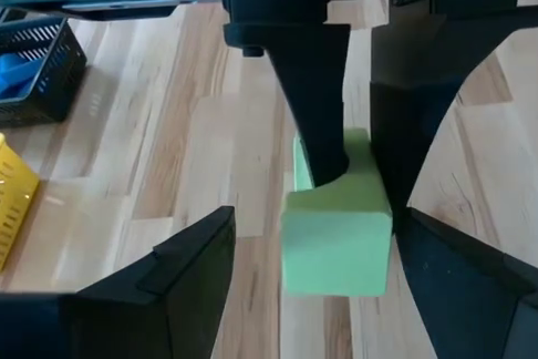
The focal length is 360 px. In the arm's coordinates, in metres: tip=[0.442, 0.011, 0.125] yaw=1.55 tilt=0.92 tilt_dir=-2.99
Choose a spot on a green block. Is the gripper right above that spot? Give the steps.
Green block: pixel (338, 242)
Where the gripper would land: (323, 225)
Offset right in the picture ≈ 0.004 m
Offset up in the picture ≈ -0.007 m
Picture right, in the arm's axes = (cos(yaw), sin(yaw)) = (cos(1.55), sin(1.55)) = (0.021, 1.000)
Picture up, in the arm's axes = (-sin(yaw), cos(yaw)) = (-1.000, 0.021)
Move = offset right * picture right + offset up * picture up = 0.004 * (0.021, 1.000) + (-0.007) * (-1.000, 0.021) = (0.007, 0.004) m
Target = tip + move = (0.442, 0.011) + (0.007, 0.004) = (0.449, 0.015) m
Distance to move = sqrt(0.007^2 + 0.004^2) = 0.008 m
Lined up (within 0.02 m)? 0.008 < 0.02, so yes
